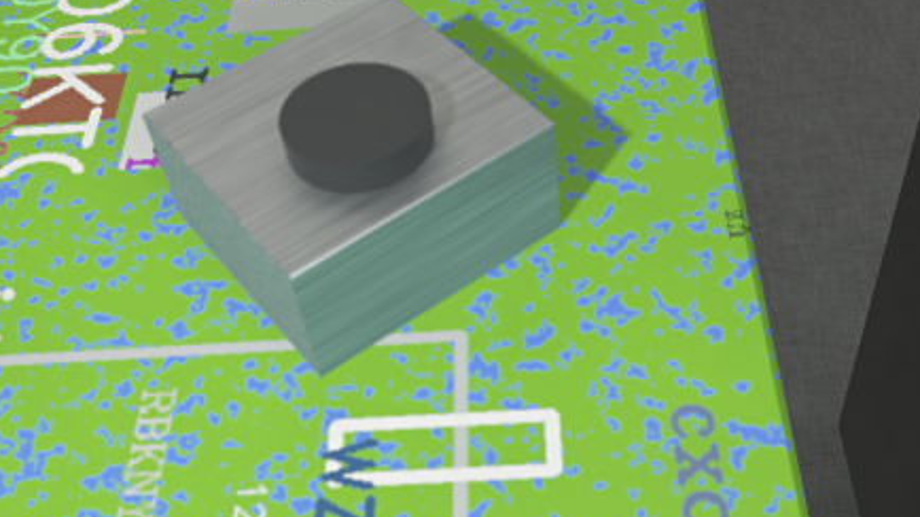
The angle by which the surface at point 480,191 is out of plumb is 0 degrees.
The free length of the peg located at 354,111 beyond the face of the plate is 0.3 inches.
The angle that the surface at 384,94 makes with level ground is 0 degrees.
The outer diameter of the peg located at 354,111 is 1.3 inches.
